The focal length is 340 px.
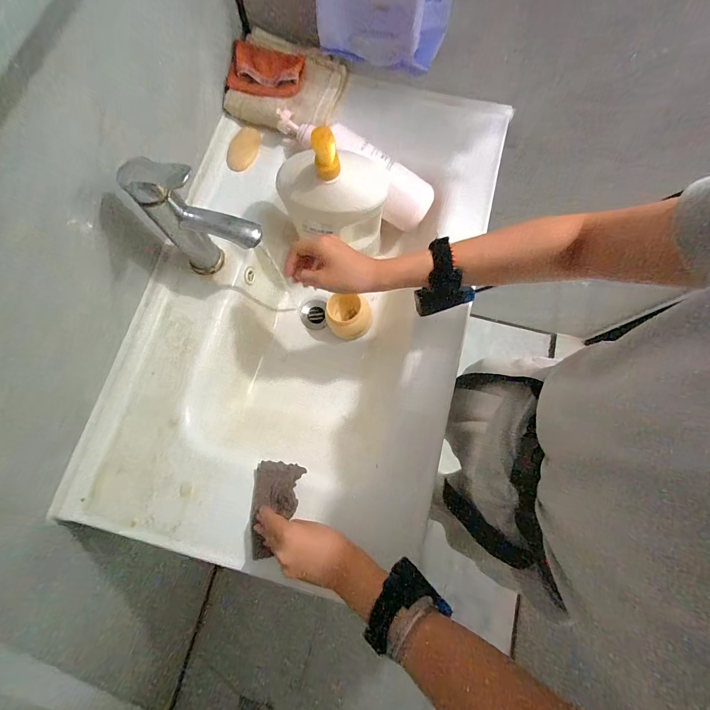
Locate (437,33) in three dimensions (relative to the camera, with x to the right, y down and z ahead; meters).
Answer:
(0.121, -0.472, 0.499)

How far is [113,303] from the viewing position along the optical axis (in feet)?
1.485

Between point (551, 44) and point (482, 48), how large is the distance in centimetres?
9.7

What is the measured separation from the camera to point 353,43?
52.3 centimetres

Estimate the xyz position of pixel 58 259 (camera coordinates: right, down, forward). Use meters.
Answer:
(-0.352, -0.113, 0.403)

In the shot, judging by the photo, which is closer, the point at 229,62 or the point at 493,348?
the point at 229,62

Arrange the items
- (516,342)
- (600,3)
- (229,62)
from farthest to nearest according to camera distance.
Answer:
(516,342) → (229,62) → (600,3)

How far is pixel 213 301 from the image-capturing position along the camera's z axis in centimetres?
51.2

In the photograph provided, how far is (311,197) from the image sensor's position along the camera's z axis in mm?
440

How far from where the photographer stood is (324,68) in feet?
1.818

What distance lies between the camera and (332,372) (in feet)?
2.093

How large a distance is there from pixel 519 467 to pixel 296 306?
44.9 centimetres

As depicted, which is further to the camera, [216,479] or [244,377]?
[244,377]

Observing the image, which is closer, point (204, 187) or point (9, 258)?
point (9, 258)

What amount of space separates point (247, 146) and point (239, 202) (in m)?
0.099

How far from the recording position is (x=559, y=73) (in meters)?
0.542

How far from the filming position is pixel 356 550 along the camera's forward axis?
0.369m

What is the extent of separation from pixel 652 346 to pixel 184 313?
533mm

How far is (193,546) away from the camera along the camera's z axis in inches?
16.68

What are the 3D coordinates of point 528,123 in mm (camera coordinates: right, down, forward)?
(319, -427, 626)

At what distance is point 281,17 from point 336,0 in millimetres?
99

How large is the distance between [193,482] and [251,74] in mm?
625

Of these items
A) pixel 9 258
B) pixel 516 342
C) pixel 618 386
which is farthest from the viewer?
pixel 516 342
